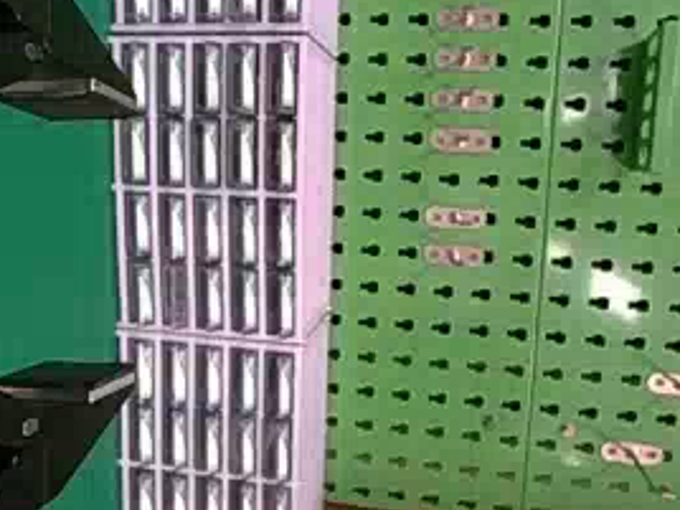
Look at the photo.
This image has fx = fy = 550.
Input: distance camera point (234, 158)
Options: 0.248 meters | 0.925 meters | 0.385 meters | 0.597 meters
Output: 0.597 meters
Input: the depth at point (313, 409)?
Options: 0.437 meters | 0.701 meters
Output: 0.701 meters
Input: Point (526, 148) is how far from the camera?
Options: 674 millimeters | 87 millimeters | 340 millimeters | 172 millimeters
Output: 674 millimeters
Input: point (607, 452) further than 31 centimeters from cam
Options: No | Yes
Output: Yes
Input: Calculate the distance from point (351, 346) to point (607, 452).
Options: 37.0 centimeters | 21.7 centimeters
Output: 37.0 centimeters
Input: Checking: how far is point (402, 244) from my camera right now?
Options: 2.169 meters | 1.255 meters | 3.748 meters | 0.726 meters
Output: 0.726 meters
